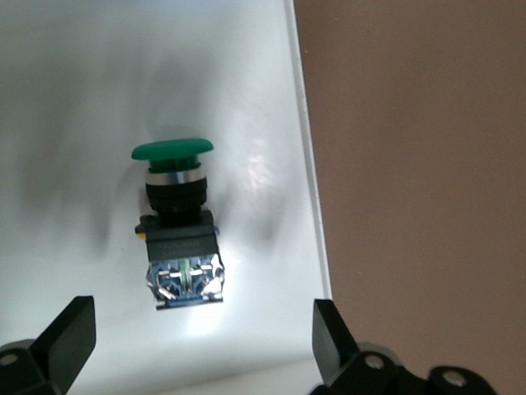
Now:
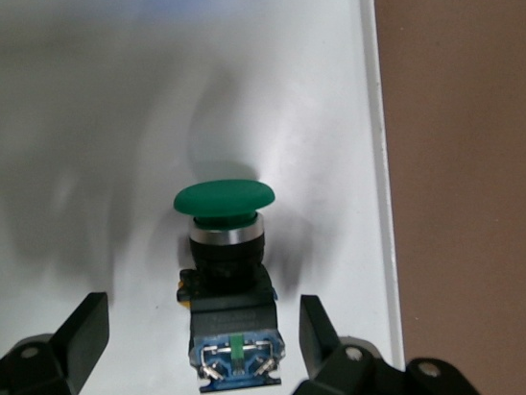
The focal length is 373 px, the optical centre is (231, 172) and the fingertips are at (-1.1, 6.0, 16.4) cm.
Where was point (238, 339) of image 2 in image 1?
[186, 264]
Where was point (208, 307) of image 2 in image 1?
[160, 237]
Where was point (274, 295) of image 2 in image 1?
[215, 228]
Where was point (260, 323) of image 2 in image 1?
[203, 249]
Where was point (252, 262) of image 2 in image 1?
[196, 200]
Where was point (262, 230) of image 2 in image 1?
[204, 174]
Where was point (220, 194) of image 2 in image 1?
[169, 145]
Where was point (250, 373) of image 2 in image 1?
[197, 293]
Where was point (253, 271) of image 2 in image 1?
[199, 210]
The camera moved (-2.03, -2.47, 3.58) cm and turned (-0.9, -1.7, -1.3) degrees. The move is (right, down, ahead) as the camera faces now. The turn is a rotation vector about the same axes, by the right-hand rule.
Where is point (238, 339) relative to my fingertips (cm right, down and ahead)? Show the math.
Match in image 1: (186, 264)
Lens distortion: small
Without the rotation = (186, 264) rotated by (0.9, 1.7, 1.3) degrees = (195, 257)
Shift in y = 257 - 339 = -82 px
Pixels from centre = 257 - 172 = 85 px
Depth = (focal length · move down - pixels from centre · move ahead) / shift = (373 · (-2.47) - 85 · 3.58) / (-82) = (-921.31 - 304.3) / (-82) = -1225.61 / (-82) = 14.9 cm
Right of the camera = (x - centre x) · depth / focal length = (238 - 231) · 14.9 / 373 = 0.3 cm
Down from the camera = (y - centre y) · depth / focal length = (339 - 172) · 14.9 / 373 = 6.7 cm
Offset = (right, down, depth) - fingertips = (0.3, 6.7, 14.9) - (-1.1, 6.0, 16.4) = (1.4, 0.7, -1.5) cm
Between the fingers? yes
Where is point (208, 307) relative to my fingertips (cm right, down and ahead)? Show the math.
Match in image 1: (160, 237)
Lens distortion: small
Without the rotation = (160, 237) rotated by (0.9, 1.7, 1.3) degrees = (170, 229)
Shift in y = 229 - 307 = -78 px
Pixels from centre = 229 - 172 = 57 px
Depth = (focal length · move down - pixels from centre · move ahead) / shift = (373 · (-2.47) - 57 · 3.58) / (-78) = (-921.31 - 204.06) / (-78) = -1125.37 / (-78) = 14.4 cm
Right of the camera = (x - centre x) · depth / focal length = (208 - 231) · 14.4 / 373 = -0.9 cm
Down from the camera = (y - centre y) · depth / focal length = (307 - 172) · 14.4 / 373 = 5.2 cm
Offset = (right, down, depth) - fingertips = (-0.9, 5.2, 14.4) - (-1.1, 6.0, 16.4) = (0.2, -0.8, -2.0) cm
Between the fingers? yes
